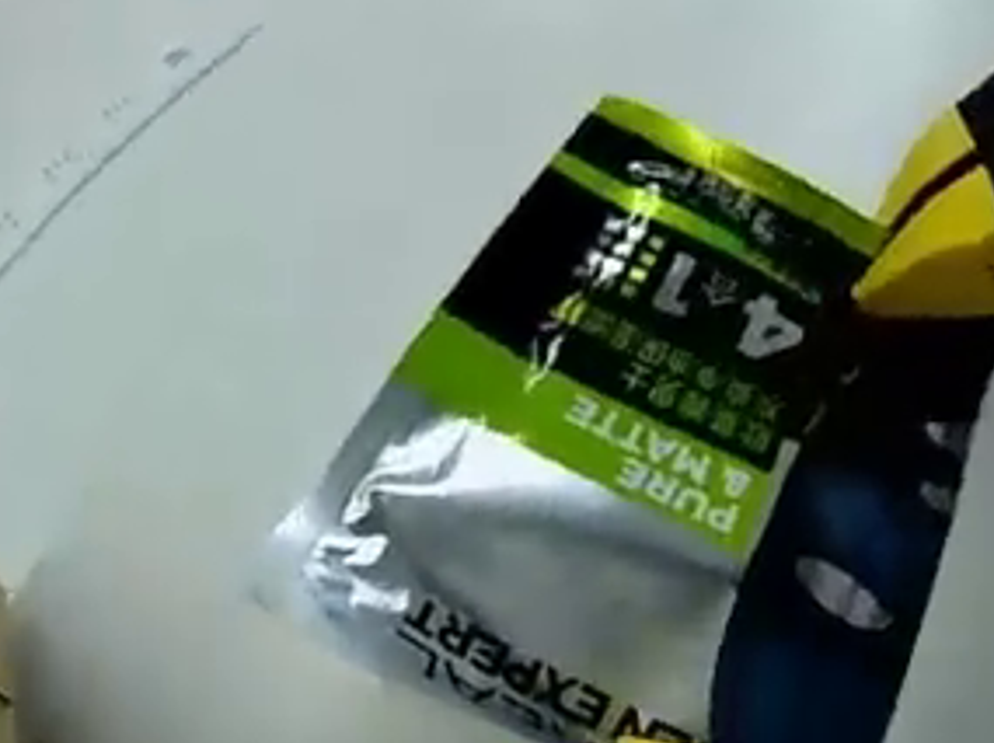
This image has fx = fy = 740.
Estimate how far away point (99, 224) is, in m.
0.242
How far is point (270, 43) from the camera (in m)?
0.294
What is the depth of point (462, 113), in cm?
24.5
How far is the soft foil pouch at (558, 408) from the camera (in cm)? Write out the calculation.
Actual size ≈ 8.3 cm
Opposite edges: (409, 347), (773, 497)
Size in the image = √((773 − 409)² + (497 − 347)²) = 394 px
Depth = focal length × actual size ÷ size in the image = 740 × 8.3 ÷ 394 = 15.6 cm
